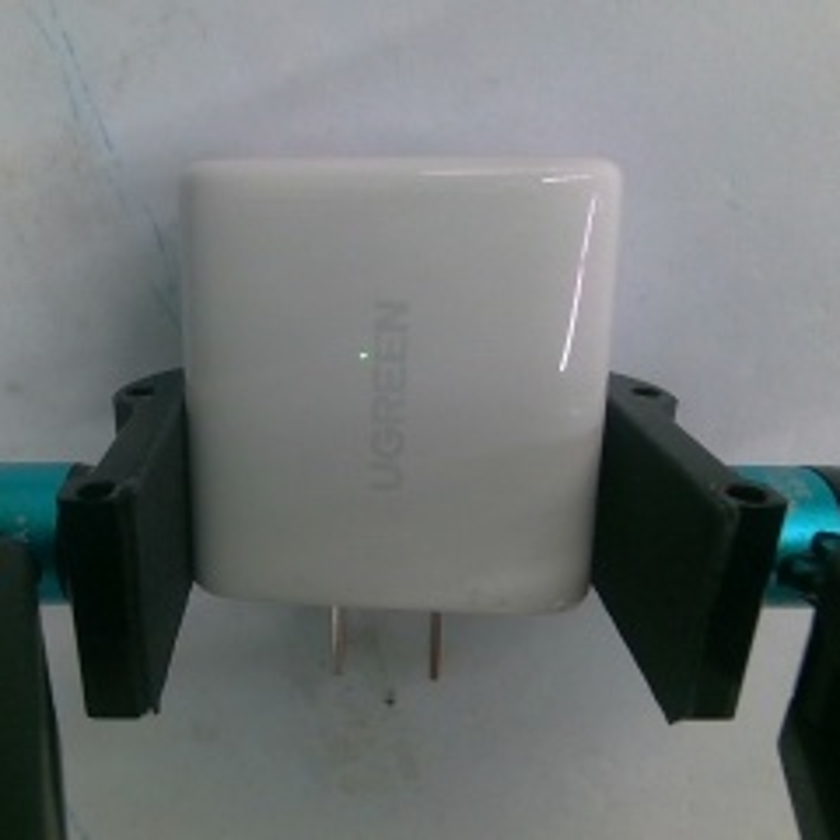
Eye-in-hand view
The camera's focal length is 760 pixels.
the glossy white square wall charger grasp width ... 4.0 centimeters
